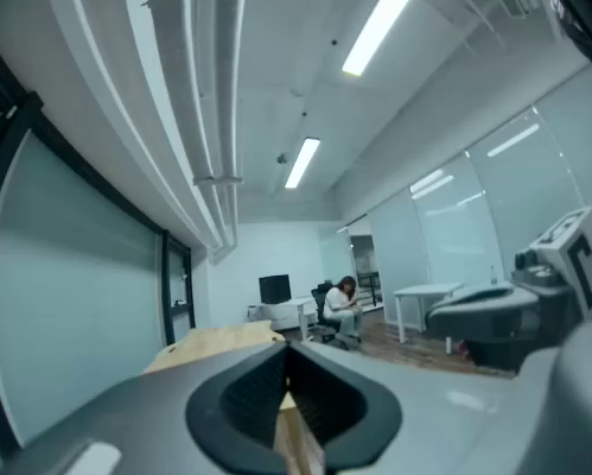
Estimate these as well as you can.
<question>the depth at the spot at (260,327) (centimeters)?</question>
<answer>143.3 cm</answer>
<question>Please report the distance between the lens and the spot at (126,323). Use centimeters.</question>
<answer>89.0 cm</answer>
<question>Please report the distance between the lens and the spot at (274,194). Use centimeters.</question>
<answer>462.2 cm</answer>
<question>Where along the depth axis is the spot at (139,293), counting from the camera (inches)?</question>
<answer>45.5 in</answer>
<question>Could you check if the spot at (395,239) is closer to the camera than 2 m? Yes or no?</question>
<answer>no</answer>
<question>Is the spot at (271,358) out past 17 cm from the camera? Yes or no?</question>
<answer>no</answer>
